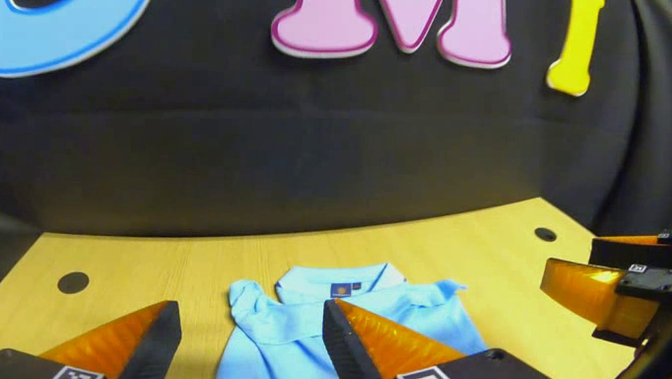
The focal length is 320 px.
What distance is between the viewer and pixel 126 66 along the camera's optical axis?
257 millimetres

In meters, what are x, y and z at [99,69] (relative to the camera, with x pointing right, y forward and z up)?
(-0.250, 0.246, 0.148)

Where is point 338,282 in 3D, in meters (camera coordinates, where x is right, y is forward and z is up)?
(0.009, 0.418, -0.145)

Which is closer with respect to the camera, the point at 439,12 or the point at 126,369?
the point at 126,369

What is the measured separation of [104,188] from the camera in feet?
1.147

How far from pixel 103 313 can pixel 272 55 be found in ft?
1.366

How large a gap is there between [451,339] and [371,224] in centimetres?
26.4

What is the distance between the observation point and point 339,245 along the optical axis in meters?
0.491

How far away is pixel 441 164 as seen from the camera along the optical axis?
478 mm

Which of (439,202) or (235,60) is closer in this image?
(235,60)

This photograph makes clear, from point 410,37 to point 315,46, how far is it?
0.398ft

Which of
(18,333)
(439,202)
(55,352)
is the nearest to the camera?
(55,352)

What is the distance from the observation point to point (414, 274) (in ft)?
1.433

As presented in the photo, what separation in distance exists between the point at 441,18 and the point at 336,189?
306mm

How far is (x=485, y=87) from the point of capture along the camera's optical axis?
0.405 m

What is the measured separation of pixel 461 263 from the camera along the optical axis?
0.460m

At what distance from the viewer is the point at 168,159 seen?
350 mm

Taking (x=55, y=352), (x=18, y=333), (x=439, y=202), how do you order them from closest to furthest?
(x=55, y=352) < (x=18, y=333) < (x=439, y=202)

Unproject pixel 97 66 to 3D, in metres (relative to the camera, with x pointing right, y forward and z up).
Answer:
(-0.251, 0.243, 0.151)

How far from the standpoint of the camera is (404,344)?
0.110m

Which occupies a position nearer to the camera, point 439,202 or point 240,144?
point 240,144

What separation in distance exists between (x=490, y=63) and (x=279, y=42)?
30.3 cm

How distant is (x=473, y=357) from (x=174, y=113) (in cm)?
36.0
